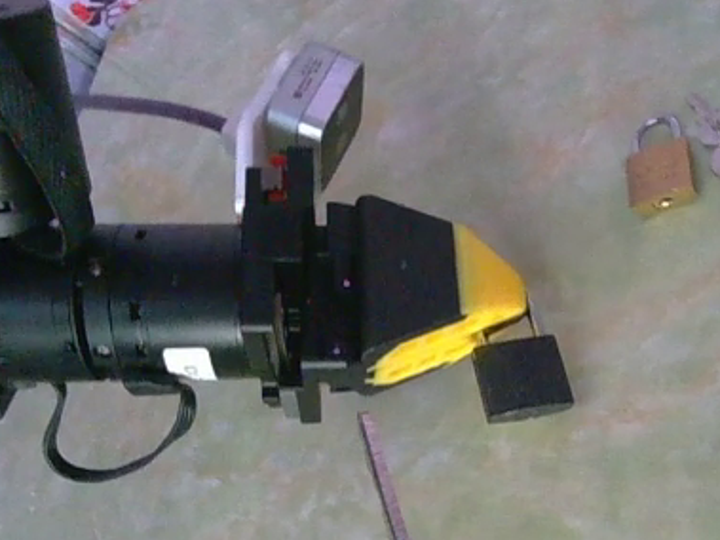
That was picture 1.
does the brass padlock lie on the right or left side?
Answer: right
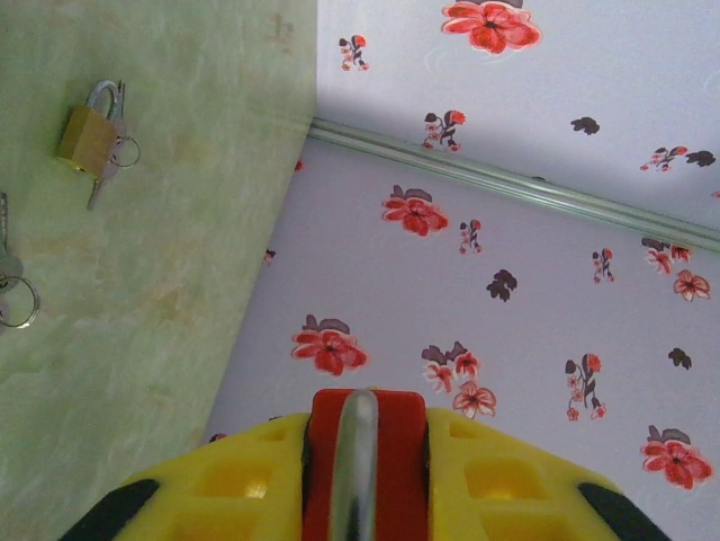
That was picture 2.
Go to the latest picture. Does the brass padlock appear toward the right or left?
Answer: left
